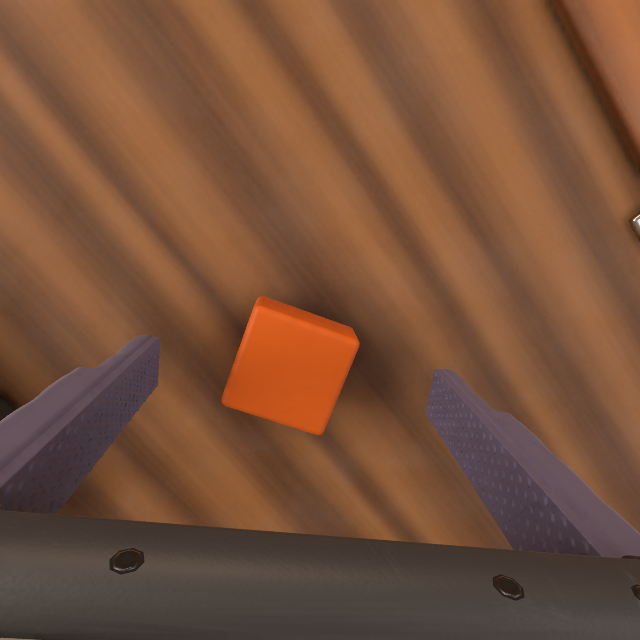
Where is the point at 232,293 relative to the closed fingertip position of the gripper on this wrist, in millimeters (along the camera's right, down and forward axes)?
(-34, -40, 13)

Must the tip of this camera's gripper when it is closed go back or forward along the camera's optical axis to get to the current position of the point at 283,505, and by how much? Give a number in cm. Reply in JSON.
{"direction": "forward", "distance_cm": 4.5}

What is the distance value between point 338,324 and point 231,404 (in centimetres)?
6.2

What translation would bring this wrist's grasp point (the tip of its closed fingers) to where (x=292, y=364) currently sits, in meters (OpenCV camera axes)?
(-0.002, -0.007, -0.015)

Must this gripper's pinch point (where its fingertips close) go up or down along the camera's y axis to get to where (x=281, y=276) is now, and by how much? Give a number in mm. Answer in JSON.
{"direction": "up", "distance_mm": 49}

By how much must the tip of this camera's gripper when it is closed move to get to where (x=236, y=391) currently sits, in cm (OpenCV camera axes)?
(-2.7, 0.5, -1.3)

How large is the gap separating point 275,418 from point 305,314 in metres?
0.050

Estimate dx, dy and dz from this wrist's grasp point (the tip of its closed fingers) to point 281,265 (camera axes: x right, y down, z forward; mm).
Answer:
(-9, -54, 11)

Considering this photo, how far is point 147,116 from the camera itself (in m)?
0.198

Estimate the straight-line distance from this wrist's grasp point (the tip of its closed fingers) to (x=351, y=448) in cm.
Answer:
6.6

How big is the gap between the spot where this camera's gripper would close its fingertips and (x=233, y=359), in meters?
0.042

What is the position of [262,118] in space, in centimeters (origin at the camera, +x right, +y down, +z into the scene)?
(-2.7, -9.3, 20.1)

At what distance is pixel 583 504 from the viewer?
0.112m

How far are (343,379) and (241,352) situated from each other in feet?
0.154

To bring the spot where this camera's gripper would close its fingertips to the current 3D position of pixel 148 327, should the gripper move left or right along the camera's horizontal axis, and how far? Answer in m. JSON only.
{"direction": "left", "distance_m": 0.077}

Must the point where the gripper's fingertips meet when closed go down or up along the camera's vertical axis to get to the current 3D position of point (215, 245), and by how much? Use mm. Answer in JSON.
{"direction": "up", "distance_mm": 64}

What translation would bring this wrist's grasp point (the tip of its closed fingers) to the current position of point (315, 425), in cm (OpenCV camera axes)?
(0.8, 2.2, -0.7)

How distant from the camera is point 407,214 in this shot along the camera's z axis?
0.215 meters

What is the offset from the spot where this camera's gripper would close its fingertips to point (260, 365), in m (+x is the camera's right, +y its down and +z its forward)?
(-0.016, -0.007, -0.015)

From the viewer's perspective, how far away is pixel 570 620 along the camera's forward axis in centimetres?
6.4
